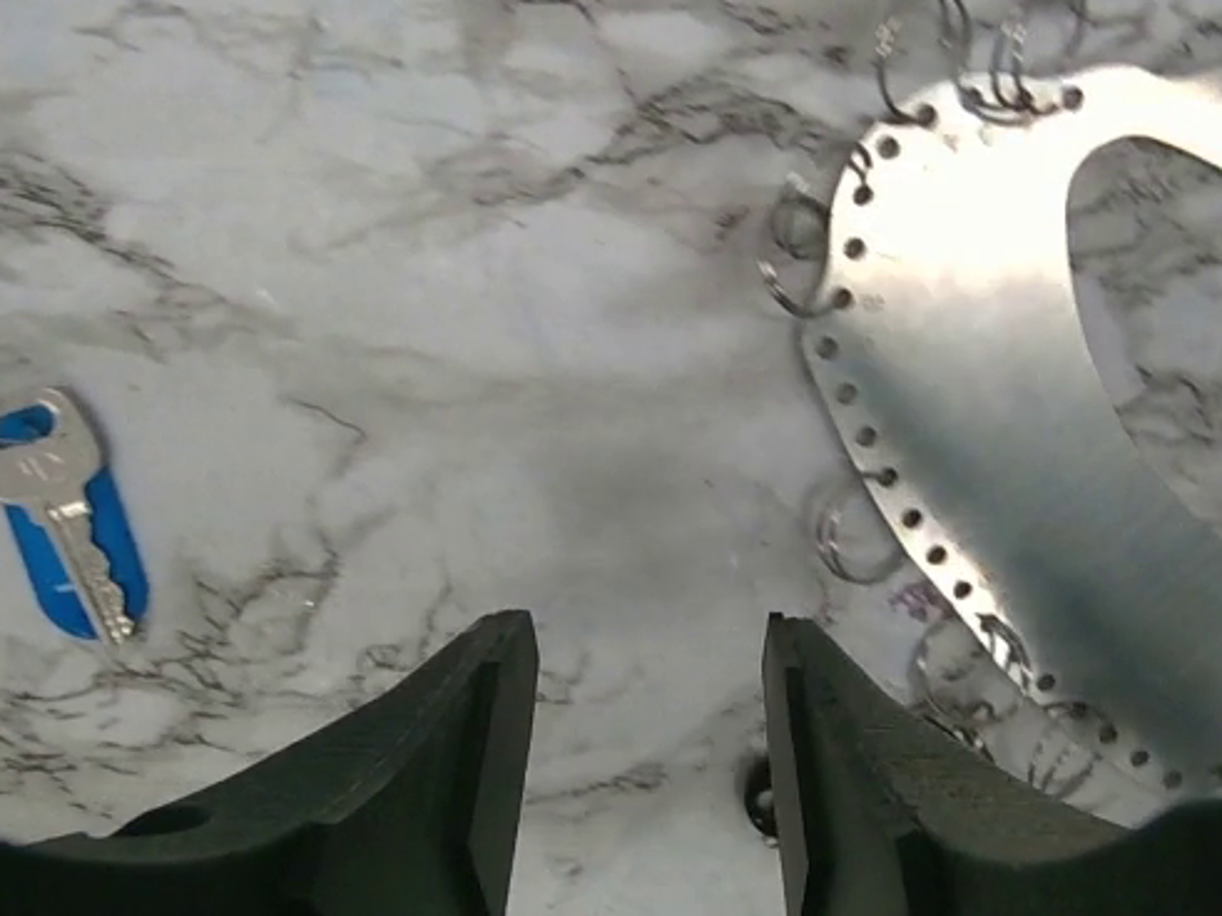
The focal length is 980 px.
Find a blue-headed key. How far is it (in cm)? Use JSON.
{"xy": [33, 454], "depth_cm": 19.2}
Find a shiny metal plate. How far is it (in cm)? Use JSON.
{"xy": [1185, 658], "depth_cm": 21.0}
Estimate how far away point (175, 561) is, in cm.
19.9
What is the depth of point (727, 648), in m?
0.207
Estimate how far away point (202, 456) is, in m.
0.194
